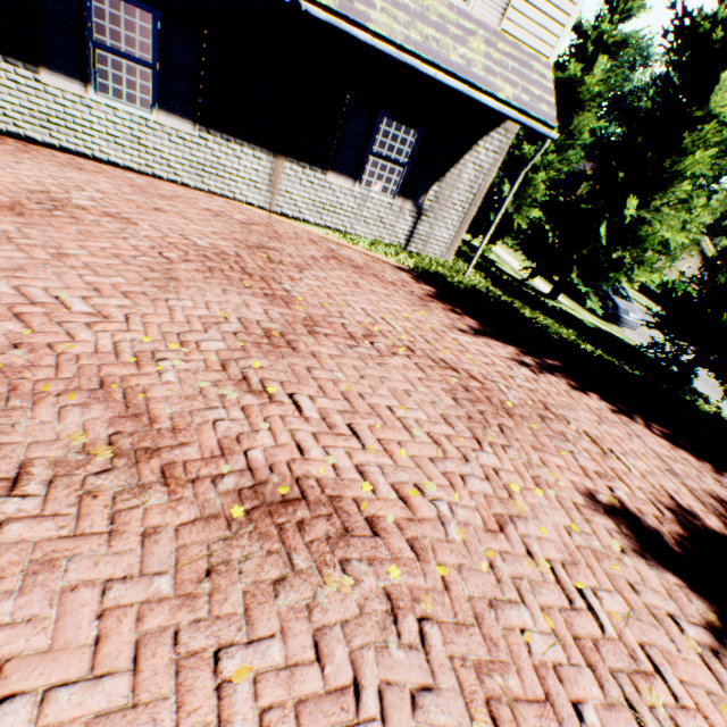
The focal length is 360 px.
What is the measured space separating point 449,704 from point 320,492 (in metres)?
1.41

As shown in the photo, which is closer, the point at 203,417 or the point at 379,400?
the point at 203,417

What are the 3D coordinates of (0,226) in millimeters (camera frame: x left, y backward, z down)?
(4325, -4332, -1631)

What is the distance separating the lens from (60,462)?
93.4 inches

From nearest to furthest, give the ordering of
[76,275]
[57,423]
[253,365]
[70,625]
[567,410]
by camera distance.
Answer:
[70,625] → [57,423] → [253,365] → [76,275] → [567,410]

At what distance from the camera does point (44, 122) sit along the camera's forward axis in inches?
255

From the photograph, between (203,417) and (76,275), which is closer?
(203,417)

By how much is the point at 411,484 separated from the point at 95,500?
223 cm

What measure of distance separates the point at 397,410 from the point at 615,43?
60.6ft

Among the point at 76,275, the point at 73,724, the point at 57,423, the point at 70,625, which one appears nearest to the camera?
the point at 73,724

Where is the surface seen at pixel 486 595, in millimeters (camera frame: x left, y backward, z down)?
(-857, -2527, 1615)

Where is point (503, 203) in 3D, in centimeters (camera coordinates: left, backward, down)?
(-308, -798, -350)

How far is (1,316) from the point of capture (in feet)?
10.6

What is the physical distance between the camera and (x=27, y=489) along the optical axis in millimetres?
2186

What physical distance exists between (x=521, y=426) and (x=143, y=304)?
4.58 m

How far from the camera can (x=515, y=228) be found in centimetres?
1667

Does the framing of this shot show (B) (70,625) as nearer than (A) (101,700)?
No

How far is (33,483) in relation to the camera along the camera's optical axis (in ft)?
7.29

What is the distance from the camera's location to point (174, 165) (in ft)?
23.9

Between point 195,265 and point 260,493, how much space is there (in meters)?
3.80

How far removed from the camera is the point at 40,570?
1.88 metres

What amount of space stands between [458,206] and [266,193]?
15.0 ft

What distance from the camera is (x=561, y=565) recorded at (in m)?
2.97
